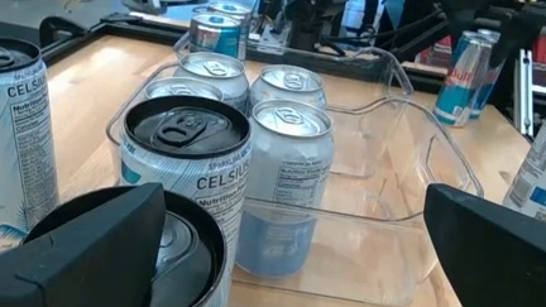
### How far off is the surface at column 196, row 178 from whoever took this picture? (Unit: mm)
164mm

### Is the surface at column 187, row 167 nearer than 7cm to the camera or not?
No

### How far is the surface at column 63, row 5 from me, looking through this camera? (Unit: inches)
149.5in

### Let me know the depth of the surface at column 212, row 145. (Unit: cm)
17.2cm

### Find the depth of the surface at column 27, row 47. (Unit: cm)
24.0cm

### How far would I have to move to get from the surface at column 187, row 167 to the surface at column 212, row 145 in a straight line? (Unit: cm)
1.5cm

